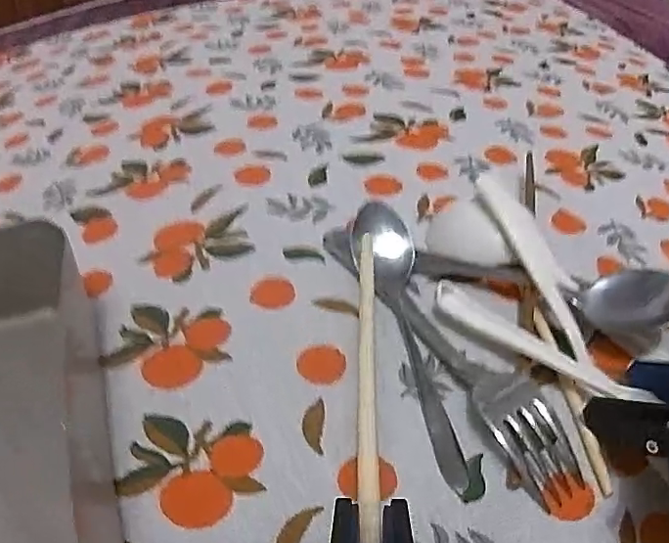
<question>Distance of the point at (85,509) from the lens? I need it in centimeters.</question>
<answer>About 15.8 centimetres.</answer>
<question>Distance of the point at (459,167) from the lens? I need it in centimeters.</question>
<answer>About 36.7 centimetres.</answer>
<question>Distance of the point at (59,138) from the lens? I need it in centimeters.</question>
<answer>About 41.4 centimetres.</answer>
